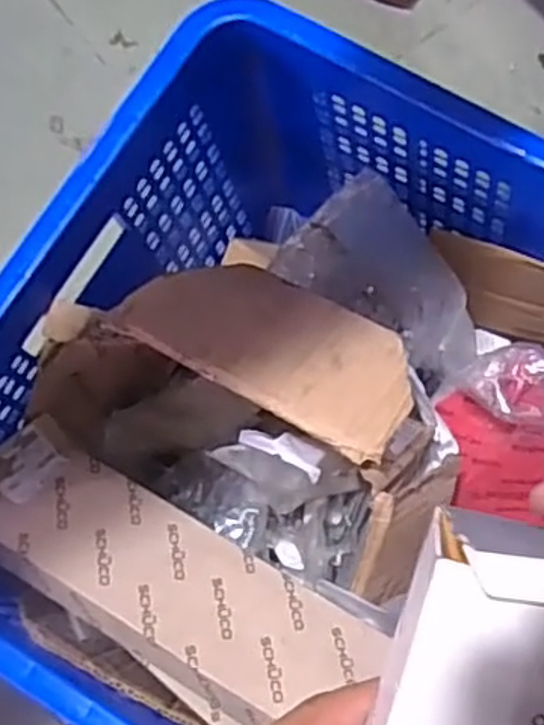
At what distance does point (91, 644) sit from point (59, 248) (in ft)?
0.79

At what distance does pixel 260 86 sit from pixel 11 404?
0.883 feet

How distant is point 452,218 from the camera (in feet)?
2.03

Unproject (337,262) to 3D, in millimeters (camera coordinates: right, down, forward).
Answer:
(51, -70, 633)

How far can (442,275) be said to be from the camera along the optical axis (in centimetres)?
62.6

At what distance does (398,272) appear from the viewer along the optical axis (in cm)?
63.0

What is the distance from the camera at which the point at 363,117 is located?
0.58m

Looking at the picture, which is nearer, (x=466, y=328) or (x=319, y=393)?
(x=319, y=393)

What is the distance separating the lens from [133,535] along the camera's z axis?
51.7 centimetres

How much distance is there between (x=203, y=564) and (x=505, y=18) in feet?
2.25

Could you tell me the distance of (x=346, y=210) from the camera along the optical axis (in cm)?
63.4

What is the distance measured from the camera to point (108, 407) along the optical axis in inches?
23.94

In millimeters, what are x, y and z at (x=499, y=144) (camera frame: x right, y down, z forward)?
(137, -127, 514)

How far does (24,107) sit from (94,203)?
0.46 metres

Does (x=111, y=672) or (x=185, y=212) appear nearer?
(x=111, y=672)

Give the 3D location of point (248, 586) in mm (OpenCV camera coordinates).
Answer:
(-13, 134, 494)

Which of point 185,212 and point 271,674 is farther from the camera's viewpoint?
point 185,212

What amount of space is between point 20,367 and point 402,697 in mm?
374

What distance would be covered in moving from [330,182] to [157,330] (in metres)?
0.23

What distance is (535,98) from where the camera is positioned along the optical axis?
0.87 m

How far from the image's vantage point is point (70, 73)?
97.0cm
